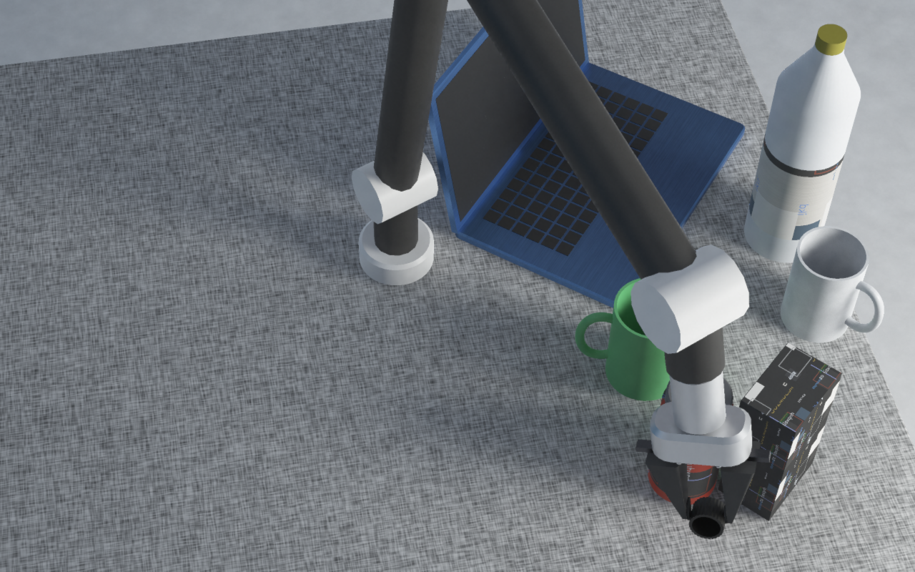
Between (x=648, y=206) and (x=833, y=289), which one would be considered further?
(x=833, y=289)

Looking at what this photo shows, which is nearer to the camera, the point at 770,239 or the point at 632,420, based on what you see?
the point at 632,420

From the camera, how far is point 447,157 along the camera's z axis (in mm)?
1832

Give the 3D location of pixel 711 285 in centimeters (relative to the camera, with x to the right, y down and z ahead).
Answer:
(20.1, 0.0, 131.0)

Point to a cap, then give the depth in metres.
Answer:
(708, 518), 1.502 metres

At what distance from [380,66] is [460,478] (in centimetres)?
61.7

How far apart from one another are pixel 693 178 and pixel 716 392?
24.63 inches

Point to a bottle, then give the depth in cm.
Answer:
[803, 147], 175.2 cm

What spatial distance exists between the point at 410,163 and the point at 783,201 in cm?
41.9

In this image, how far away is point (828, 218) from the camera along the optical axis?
9.674 feet

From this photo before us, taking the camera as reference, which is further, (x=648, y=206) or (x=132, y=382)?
(x=132, y=382)

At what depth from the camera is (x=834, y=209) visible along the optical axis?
2.96 metres

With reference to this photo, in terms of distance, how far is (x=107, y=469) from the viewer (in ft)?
5.62

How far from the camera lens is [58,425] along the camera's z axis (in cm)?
174.6

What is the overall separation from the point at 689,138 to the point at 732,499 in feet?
2.17

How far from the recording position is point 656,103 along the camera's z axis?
2.04 meters

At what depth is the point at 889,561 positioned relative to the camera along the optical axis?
1656 mm

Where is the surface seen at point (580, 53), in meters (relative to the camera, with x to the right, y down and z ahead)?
(0.152, -0.287, 2.054)

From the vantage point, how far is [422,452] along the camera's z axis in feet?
5.67
